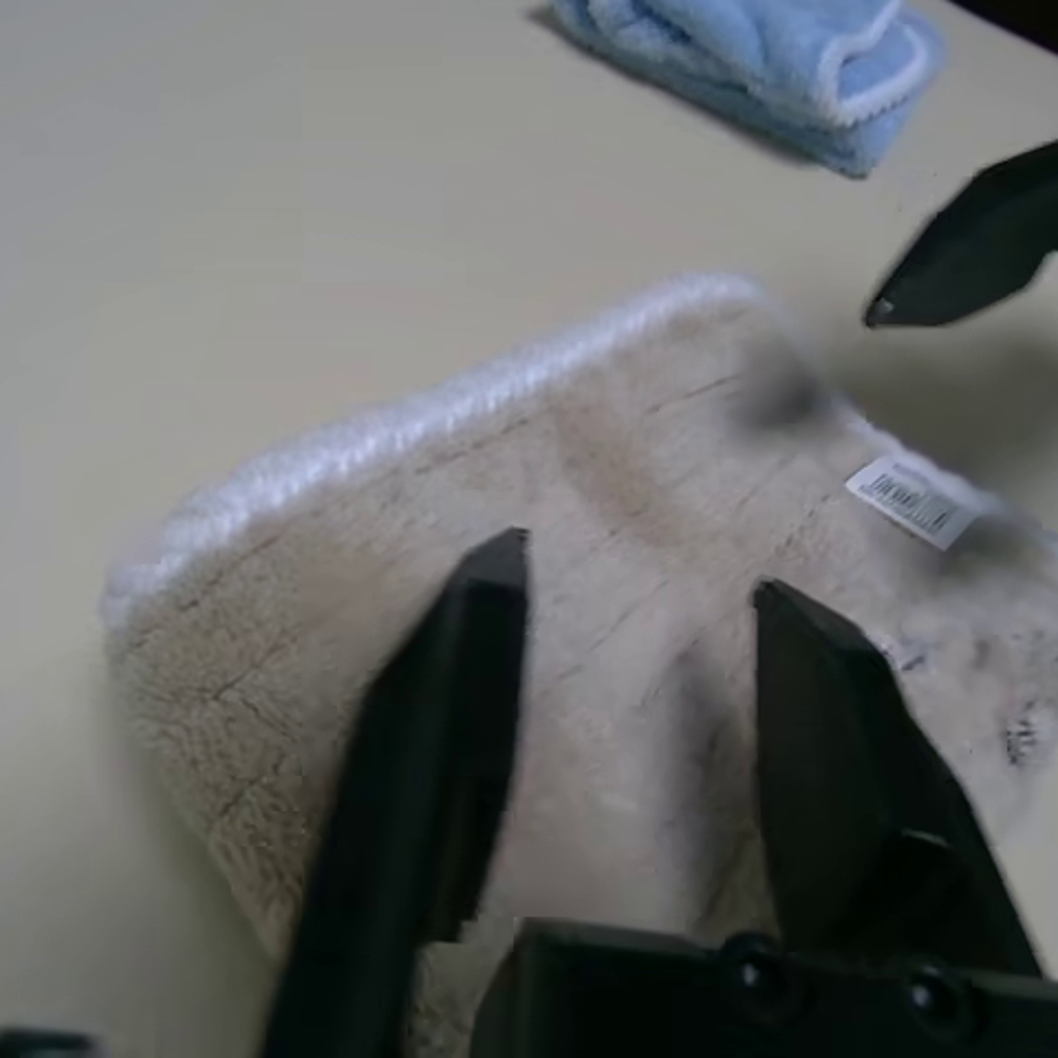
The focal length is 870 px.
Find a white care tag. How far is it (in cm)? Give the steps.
Location: (889, 486)
Edges: (865, 469), (961, 532)
Span in the image = sqrt((961 - 865)**2 + (532 - 469)**2) = 115 px
Actual span ~ 2.7 cm
Depth = focal length * actual span / span in the image = 870 * 2.7 / 115 = 20.4 cm
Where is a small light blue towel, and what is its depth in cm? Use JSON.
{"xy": [821, 76], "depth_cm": 31.3}
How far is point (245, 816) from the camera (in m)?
0.133
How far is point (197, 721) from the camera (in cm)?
13.9
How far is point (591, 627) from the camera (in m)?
0.171
